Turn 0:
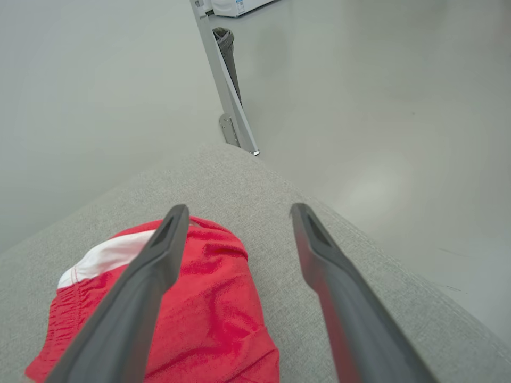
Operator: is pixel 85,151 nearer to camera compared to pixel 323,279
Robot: no
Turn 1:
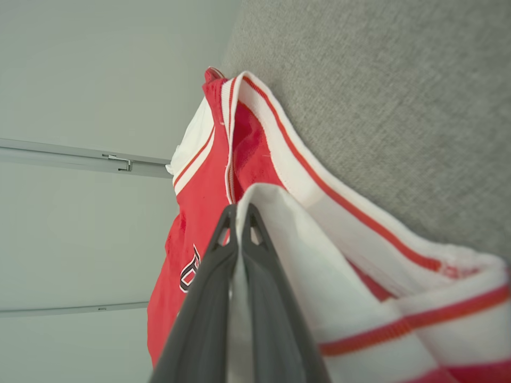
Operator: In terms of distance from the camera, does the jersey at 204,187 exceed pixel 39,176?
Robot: no
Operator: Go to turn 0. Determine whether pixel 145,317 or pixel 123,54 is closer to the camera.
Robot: pixel 145,317
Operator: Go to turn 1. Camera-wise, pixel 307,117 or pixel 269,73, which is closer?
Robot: pixel 307,117
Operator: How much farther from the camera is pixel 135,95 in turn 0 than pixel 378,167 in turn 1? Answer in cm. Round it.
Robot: 46 cm
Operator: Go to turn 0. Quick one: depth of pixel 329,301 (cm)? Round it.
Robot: 7 cm
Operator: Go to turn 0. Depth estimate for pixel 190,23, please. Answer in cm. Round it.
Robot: 53 cm
